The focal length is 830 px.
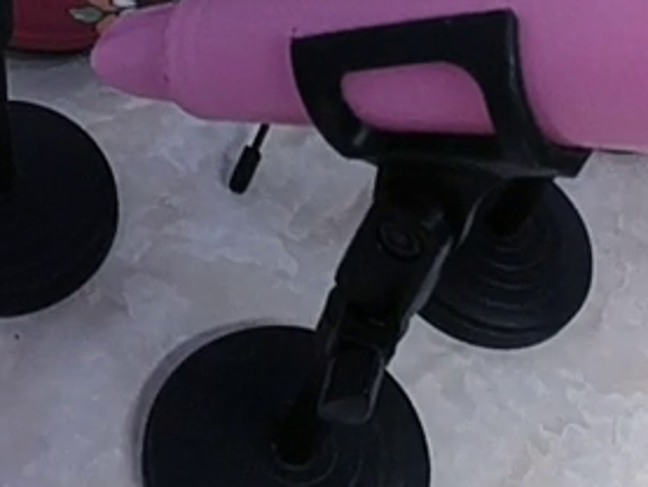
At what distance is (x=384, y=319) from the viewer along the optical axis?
0.626ft

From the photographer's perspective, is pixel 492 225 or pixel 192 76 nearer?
pixel 192 76

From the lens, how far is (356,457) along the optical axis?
323 mm

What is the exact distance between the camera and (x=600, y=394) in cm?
37.9

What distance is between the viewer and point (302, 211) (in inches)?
15.68

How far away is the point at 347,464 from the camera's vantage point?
1.050 feet

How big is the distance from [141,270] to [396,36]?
247 millimetres

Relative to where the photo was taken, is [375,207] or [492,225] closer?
[375,207]

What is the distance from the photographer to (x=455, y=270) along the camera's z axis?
38.0 cm

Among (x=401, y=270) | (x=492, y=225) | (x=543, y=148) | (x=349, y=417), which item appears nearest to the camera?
(x=543, y=148)

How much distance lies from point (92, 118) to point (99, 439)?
164 millimetres

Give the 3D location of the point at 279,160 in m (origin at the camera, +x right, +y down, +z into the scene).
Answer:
(-0.022, -0.041, 0.412)

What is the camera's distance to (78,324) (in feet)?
1.110

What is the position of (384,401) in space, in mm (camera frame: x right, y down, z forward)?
(25, 66, 341)

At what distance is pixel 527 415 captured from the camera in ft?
1.195

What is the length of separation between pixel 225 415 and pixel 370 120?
197 mm

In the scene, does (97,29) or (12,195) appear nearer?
(12,195)

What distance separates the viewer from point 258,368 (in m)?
0.331

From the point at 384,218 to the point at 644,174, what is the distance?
346 millimetres

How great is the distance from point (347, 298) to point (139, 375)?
0.168 m

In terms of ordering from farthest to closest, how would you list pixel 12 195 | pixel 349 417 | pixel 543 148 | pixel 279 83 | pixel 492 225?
pixel 492 225, pixel 12 195, pixel 349 417, pixel 279 83, pixel 543 148

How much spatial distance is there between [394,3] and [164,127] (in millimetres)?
284

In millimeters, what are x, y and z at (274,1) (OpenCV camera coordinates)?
(-10, -47, 156)
